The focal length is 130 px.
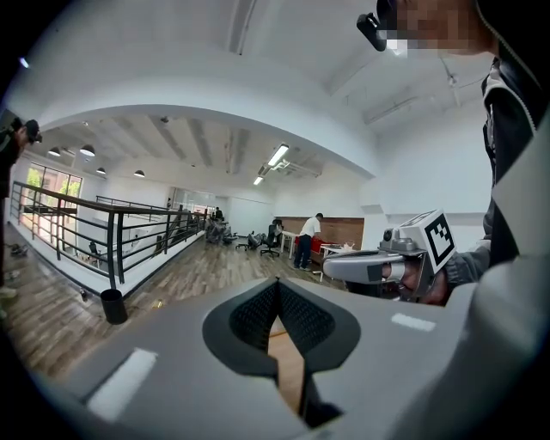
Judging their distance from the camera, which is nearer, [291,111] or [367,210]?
[291,111]

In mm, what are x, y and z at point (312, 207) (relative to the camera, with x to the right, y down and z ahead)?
(1126, -266, 3986)

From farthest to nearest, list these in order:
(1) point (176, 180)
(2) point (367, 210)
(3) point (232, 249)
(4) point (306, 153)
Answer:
(1) point (176, 180), (3) point (232, 249), (4) point (306, 153), (2) point (367, 210)

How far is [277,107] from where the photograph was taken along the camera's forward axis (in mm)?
1290

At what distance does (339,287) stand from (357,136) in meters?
2.740

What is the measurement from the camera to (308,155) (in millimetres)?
3472

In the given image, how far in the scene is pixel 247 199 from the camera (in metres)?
5.493

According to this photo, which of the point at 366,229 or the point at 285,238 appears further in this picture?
the point at 285,238

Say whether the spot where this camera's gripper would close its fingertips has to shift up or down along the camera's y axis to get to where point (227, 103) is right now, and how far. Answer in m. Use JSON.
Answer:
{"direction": "up", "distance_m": 1.271}

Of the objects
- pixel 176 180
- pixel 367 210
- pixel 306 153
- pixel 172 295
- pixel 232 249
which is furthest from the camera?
pixel 176 180

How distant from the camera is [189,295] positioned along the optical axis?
1.333 meters

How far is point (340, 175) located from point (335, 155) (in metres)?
1.666

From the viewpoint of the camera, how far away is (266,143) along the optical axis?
348.7 centimetres

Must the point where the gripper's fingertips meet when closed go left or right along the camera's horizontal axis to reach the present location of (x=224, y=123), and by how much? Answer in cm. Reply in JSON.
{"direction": "left", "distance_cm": 60.5}

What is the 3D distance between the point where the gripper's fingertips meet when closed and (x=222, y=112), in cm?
158.3

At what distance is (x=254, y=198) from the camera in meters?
5.583

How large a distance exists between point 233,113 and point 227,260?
2.926m

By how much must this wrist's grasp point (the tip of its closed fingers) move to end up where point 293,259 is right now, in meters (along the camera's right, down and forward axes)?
(0.513, 1.308, 3.746)

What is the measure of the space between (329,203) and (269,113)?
2.690m

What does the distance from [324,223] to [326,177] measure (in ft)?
4.364

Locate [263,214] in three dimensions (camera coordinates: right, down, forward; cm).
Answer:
(-57.8, -6.9, 564.2)

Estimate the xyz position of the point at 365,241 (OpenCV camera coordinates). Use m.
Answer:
(1.669, 0.472, 2.129)

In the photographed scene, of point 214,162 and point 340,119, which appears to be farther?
point 214,162

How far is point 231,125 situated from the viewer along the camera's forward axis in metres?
1.278

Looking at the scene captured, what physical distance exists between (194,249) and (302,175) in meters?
4.378

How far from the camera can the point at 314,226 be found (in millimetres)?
3110

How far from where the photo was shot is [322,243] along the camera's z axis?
115.66 inches
